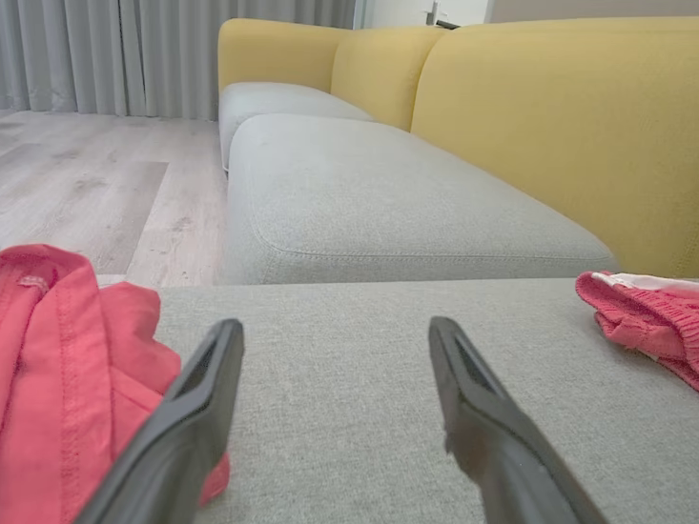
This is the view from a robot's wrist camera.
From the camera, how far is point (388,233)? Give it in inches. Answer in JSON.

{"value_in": 24.0}

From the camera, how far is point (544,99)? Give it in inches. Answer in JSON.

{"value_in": 38.5}

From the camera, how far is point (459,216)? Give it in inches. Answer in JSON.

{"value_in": 26.6}

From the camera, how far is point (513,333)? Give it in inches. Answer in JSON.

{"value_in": 13.2}

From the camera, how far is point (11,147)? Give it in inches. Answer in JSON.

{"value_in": 84.8}

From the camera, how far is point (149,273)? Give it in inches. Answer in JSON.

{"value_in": 45.2}

